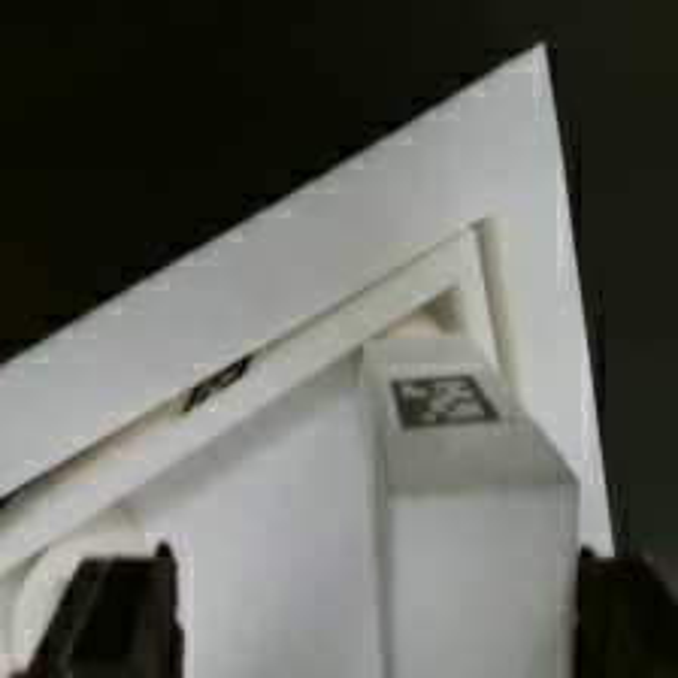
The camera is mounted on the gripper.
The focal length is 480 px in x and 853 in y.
**Tell me how far into the scene point (373, 367) sits, measured from the camera.
Options: 12.5 cm | 8.7 cm**
12.5 cm

**What distance is point (609, 189) from the camera at?
Options: 7.7 cm | 16.0 cm | 69.8 cm | 33.4 cm**
16.0 cm

**Between the leg near (455, 410) and the flat white panel near (273, 516), what's the distance?
Options: 2.6 cm | 15.3 cm | 4.6 cm | 8.4 cm**
8.4 cm

**Would the leg near (455, 410) be more than 4.3 cm from the camera in this shot?
Options: No | Yes**
Yes

